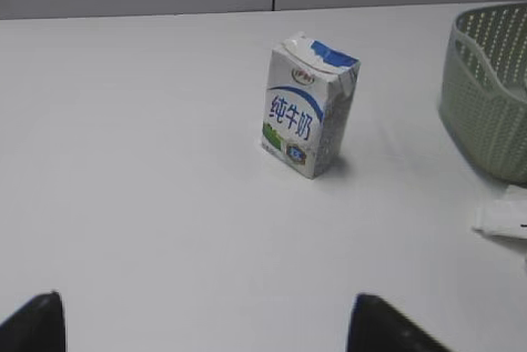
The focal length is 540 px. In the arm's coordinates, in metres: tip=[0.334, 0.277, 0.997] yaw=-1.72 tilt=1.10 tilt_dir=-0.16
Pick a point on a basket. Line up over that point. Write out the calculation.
Basket: pixel (493, 94)
Going straight down, the gripper lands: below the image
Gap right in the image ≈ 0.244 m
Gap up in the image ≈ 0.299 m
Image right, in the arm's axes = (cos(yaw), sin(yaw)) = (cos(-1.72), sin(-1.72)) = (-0.149, -0.989)
Image up, in the arm's axes = (-sin(yaw), cos(yaw)) = (0.989, -0.149)
Move = gap right * image right + gap up * image up = 0.244 * (-0.149, -0.989) + 0.299 * (0.989, -0.149) = (0.259, -0.286) m
New position = tip + move = (0.334, 0.277) + (0.259, -0.286) = (0.593, -0.009) m
Length of the move = sqrt(0.259^2 + (-0.286)^2) = 0.386 m
Already lined up (within 0.02 m)? 0.386 >= 0.02, so no
